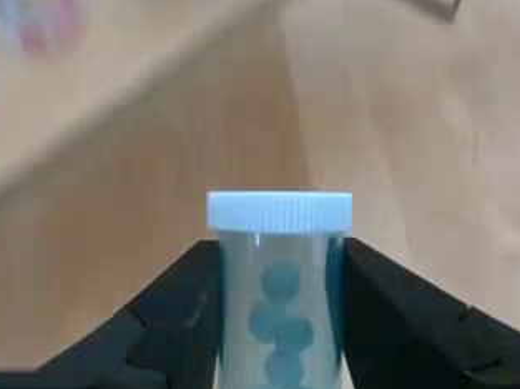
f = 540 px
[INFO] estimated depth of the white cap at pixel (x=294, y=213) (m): 0.092
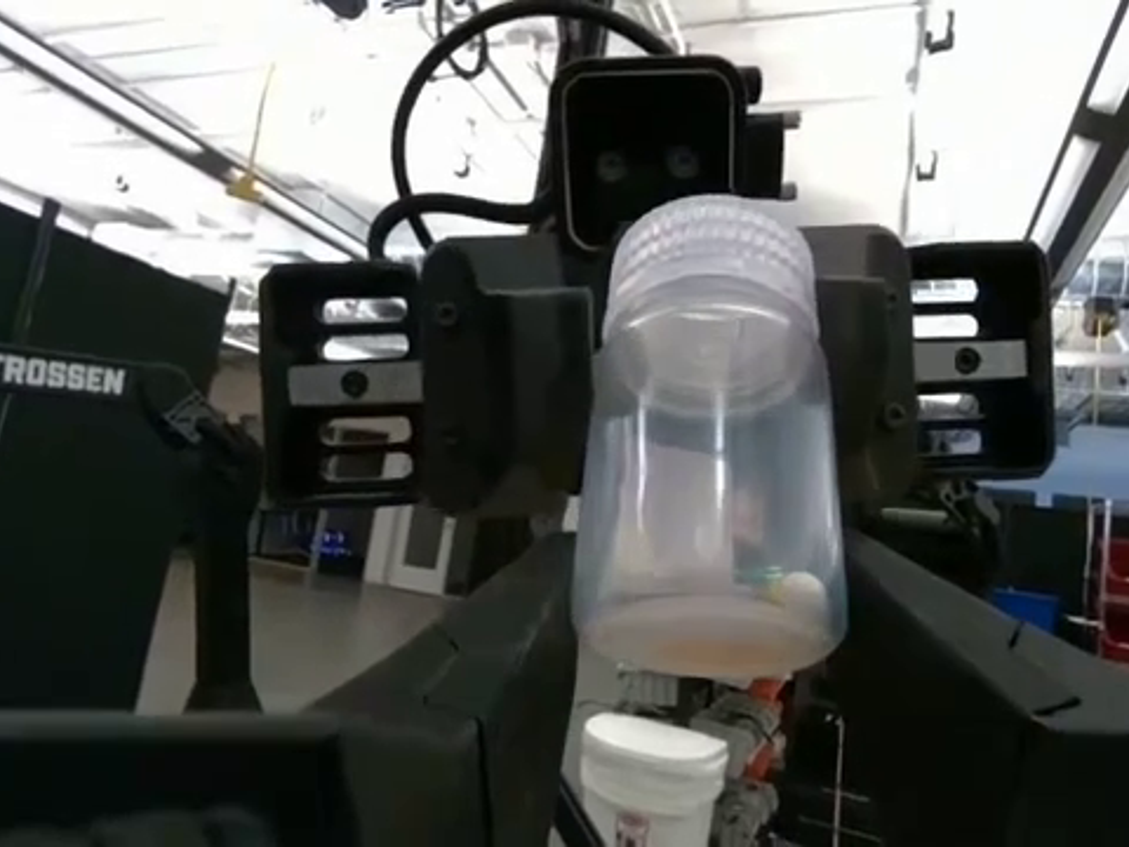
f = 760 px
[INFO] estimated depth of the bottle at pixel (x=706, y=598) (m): 0.080
